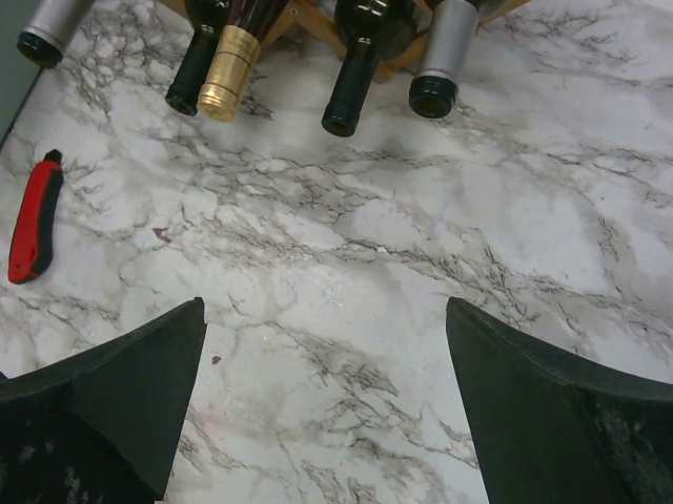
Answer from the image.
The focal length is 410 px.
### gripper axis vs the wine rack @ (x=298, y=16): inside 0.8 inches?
no

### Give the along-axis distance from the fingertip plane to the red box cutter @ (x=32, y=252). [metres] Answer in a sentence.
Projected onto the approach axis, the distance from the fingertips to the red box cutter @ (x=32, y=252) comes to 0.200 metres.

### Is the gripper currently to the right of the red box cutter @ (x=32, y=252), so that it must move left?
yes

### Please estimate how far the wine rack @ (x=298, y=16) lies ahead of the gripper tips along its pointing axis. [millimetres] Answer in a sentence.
Measured along the approach axis, the fingertips are short of the wine rack @ (x=298, y=16) by 331 millimetres.

